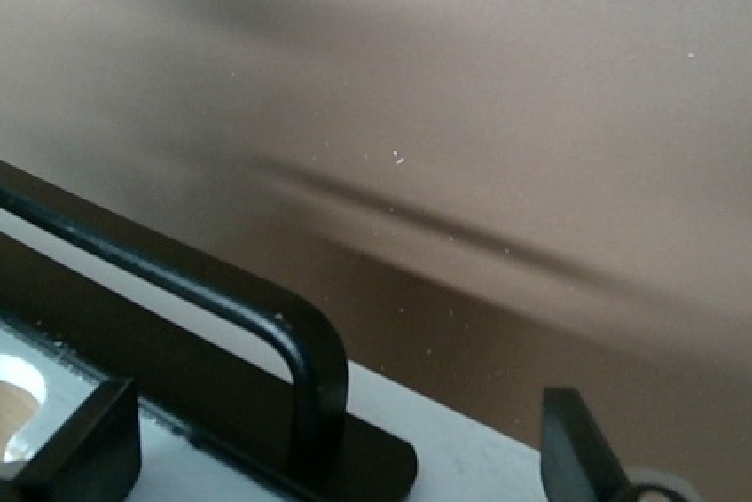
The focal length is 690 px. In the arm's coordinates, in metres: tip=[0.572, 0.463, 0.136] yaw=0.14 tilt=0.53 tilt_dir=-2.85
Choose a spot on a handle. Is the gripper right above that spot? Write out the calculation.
Handle: at (272, 313)
Spot straight below the gripper: (347, 401)
Offset right in the image ~ -0.006 m
Offset up in the image ~ 0.028 m
Image right, in the arm's axes = (cos(yaw), sin(yaw)) = (cos(0.14), sin(0.14)) = (0.990, 0.140)
Image up, in the arm's axes = (-sin(yaw), cos(yaw)) = (-0.140, 0.990)
Move = offset right * image right + offset up * image up = -0.006 * (0.990, 0.140) + 0.028 * (-0.140, 0.990) = (-0.010, 0.027) m
New position = tip + move = (0.572, 0.463) + (-0.010, 0.027) = (0.562, 0.490) m
Distance to move = sqrt((-0.010)**2 + 0.027**2) = 0.029 m
Lined up (within 0.02 m)? 0.029 >= 0.02, so no
